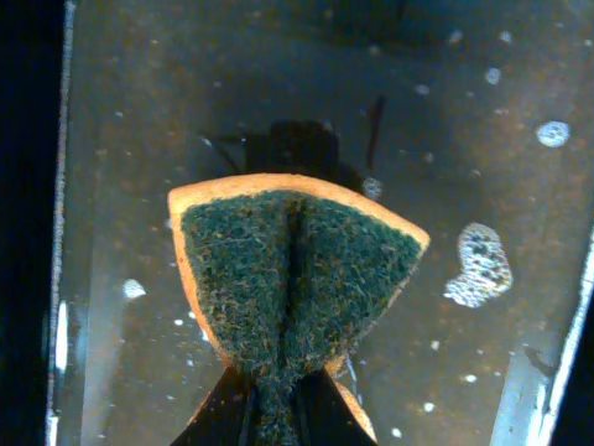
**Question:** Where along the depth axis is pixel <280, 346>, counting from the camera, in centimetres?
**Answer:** 7.7 centimetres.

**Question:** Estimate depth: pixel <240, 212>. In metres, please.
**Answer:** 0.084 metres.

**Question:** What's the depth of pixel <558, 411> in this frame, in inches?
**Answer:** 5.5 inches.

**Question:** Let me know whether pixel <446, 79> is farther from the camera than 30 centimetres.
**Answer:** No.

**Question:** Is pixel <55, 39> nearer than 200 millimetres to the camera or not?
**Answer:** Yes.

